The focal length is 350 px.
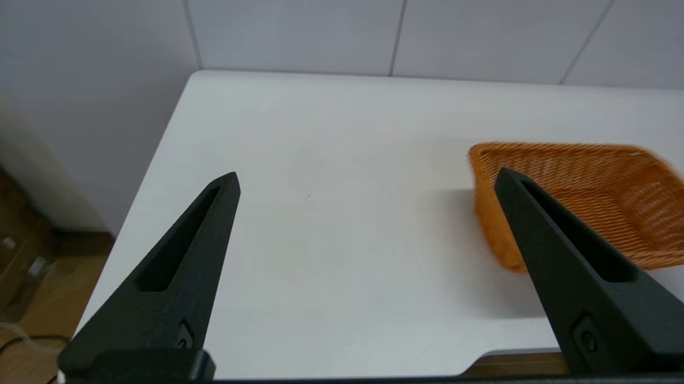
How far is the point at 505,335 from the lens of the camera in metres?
0.396

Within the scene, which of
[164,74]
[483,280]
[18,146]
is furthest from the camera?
[18,146]

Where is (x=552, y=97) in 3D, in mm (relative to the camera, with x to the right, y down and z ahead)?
(459, -223, 764)

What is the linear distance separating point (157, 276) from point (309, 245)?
0.366m

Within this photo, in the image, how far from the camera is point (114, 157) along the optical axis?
848mm

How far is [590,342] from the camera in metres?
0.078

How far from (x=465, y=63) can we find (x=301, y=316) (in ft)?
2.077

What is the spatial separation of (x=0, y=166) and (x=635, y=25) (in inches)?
58.86

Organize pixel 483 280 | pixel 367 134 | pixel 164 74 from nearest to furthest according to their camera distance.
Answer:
pixel 483 280 < pixel 367 134 < pixel 164 74

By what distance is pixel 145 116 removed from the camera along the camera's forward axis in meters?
0.768

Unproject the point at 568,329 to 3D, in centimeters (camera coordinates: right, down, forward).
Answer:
(5.5, 3.3, 8.5)

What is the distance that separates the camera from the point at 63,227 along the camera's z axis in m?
1.049

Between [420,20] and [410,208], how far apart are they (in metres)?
0.393

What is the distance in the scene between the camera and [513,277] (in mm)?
448

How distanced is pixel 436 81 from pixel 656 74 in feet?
1.797

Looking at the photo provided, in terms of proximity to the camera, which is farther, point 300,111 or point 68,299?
point 68,299

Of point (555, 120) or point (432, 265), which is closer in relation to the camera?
point (432, 265)

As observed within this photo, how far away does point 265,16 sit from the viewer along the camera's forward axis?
627mm

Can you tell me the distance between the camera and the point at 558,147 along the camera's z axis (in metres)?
0.493

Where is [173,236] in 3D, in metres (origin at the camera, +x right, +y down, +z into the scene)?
(-0.045, 0.010, 0.088)

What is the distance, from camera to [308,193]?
19.70 inches

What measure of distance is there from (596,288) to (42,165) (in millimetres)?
1138

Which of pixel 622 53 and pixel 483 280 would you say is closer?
pixel 483 280
